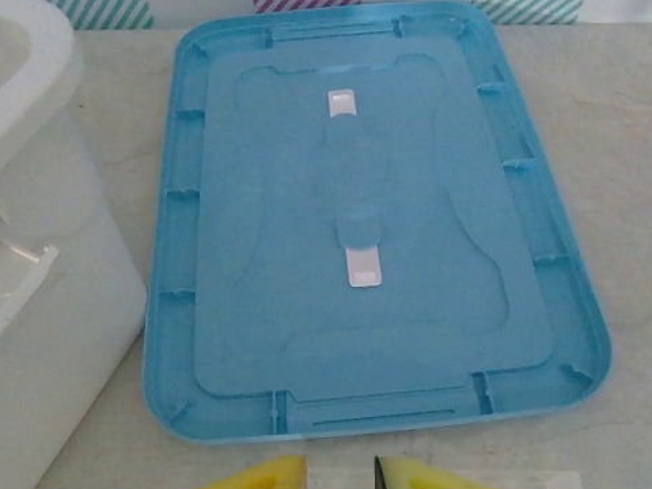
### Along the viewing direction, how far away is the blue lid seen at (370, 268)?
Estimated at 0.313 metres.

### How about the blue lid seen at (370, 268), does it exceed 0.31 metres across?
no

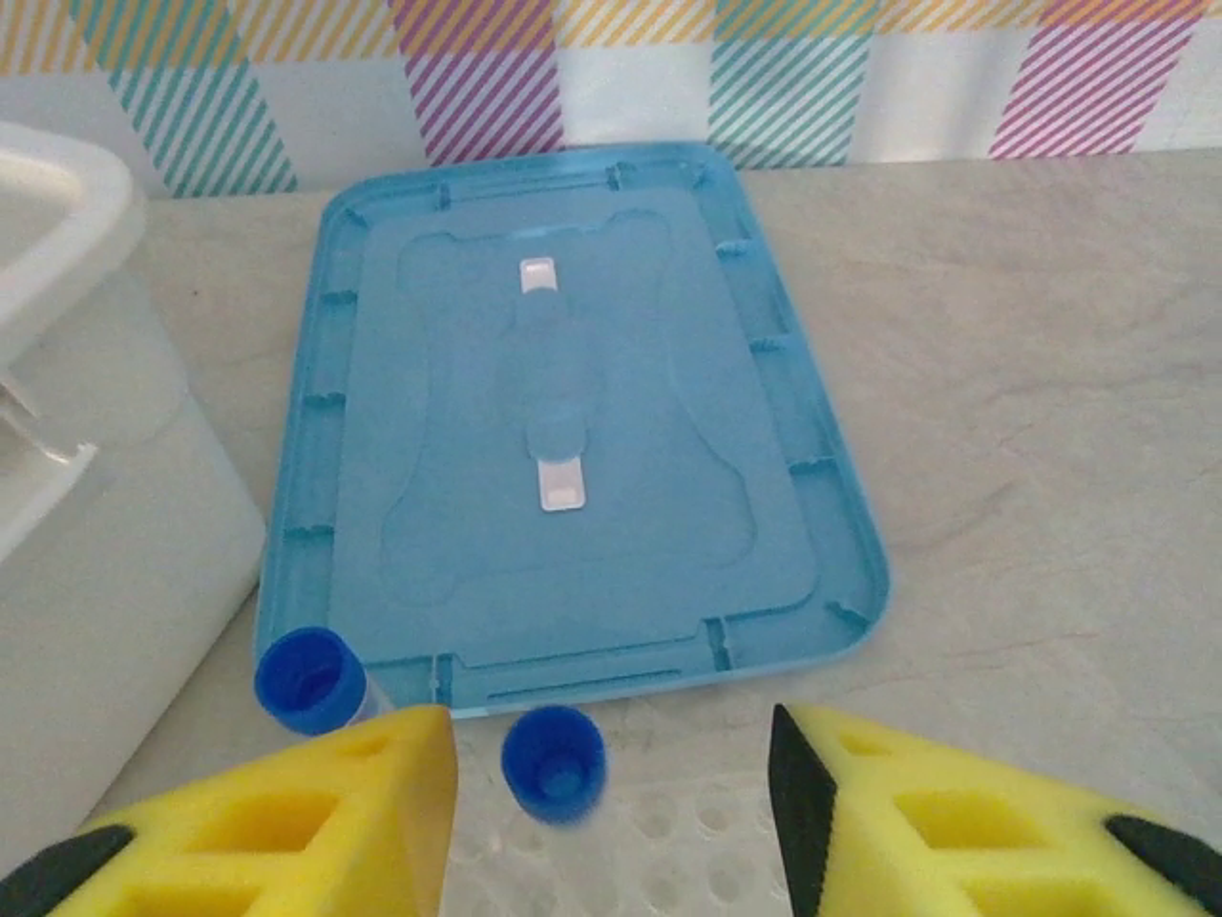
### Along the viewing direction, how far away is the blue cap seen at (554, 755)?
Estimated at 0.112 metres.

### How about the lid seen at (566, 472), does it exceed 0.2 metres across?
yes

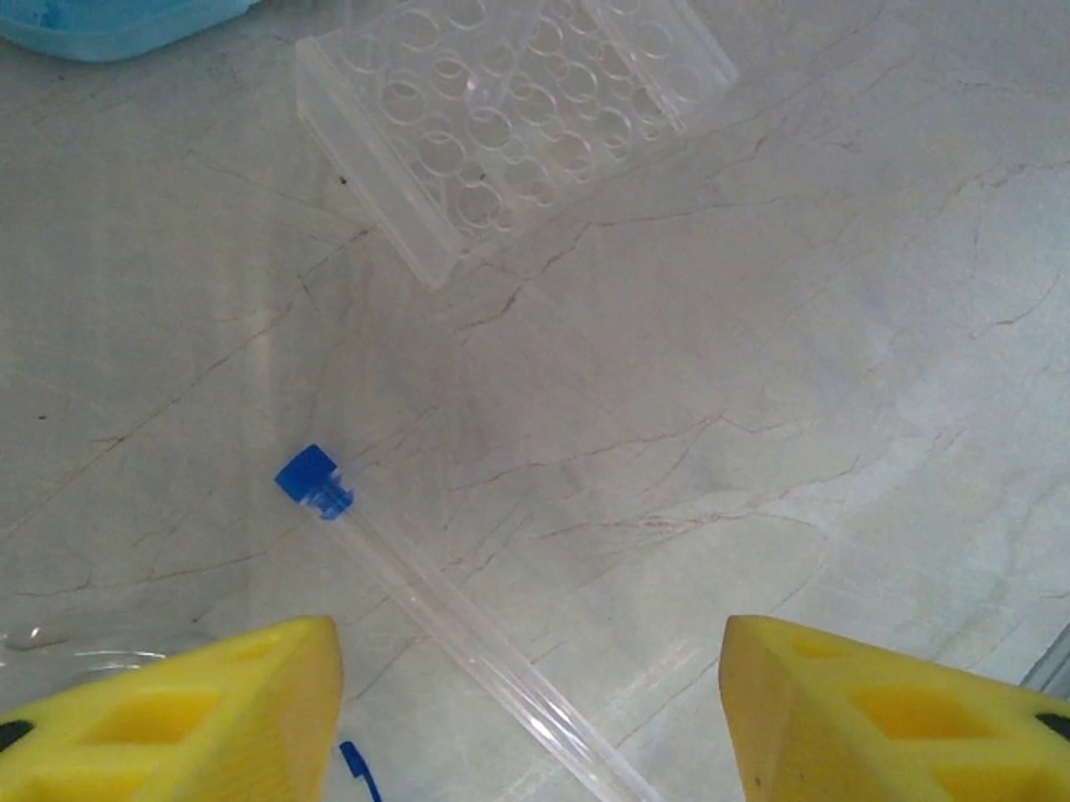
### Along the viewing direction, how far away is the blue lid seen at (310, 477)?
Estimated at 0.186 metres.

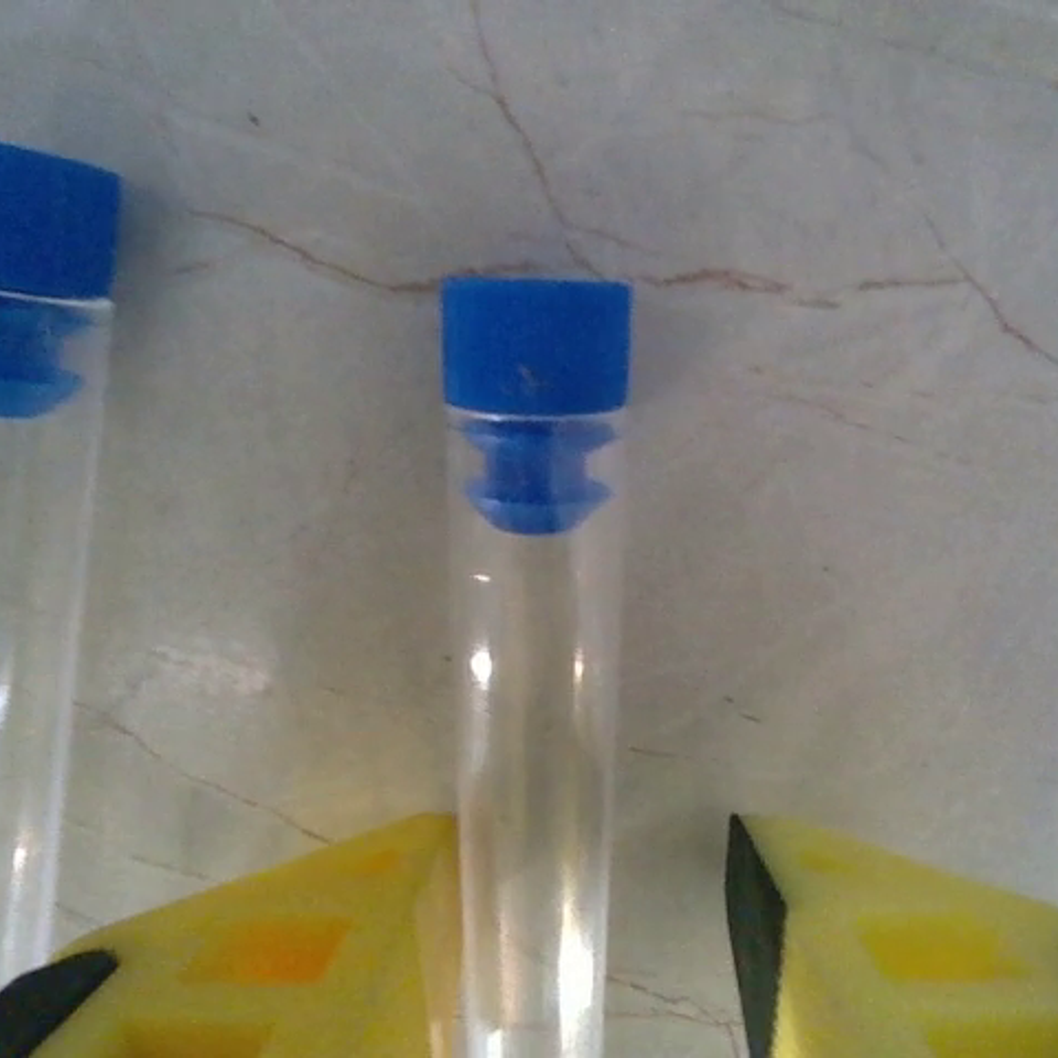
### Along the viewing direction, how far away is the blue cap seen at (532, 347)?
Estimated at 0.070 metres.

